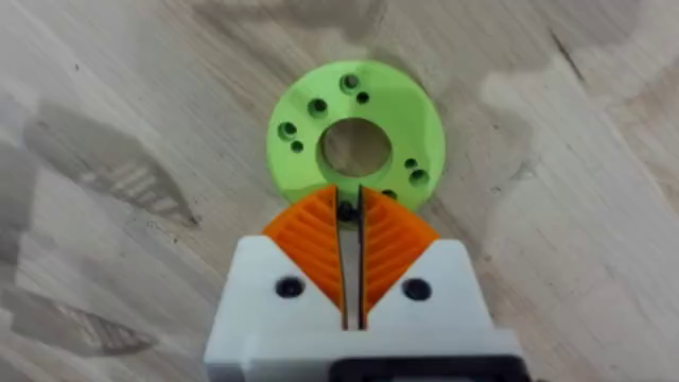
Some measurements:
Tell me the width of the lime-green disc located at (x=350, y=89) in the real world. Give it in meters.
0.091 meters

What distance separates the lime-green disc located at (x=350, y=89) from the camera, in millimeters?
185 millimeters

